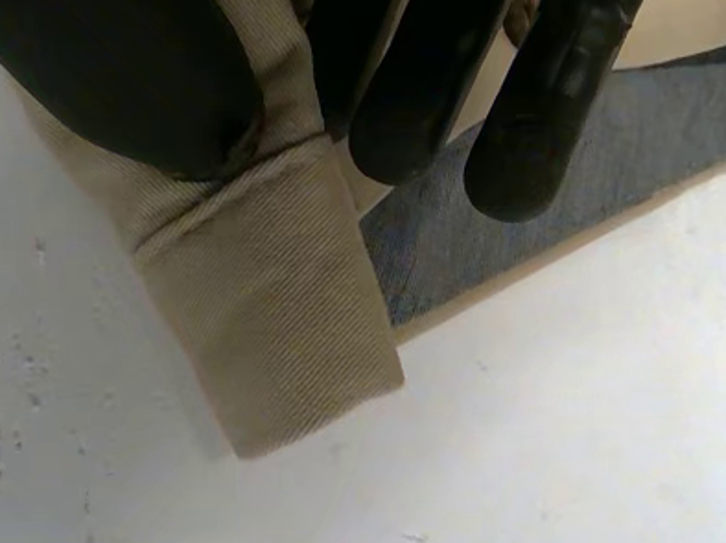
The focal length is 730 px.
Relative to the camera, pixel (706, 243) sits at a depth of twenty-one centimetres.
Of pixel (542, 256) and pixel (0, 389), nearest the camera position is pixel (0, 389).
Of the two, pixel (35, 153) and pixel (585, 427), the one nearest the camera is pixel (35, 153).
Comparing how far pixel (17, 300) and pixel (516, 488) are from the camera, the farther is pixel (516, 488).
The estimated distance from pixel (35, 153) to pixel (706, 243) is eighteen centimetres.
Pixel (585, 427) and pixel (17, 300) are thirteen centimetres apart.
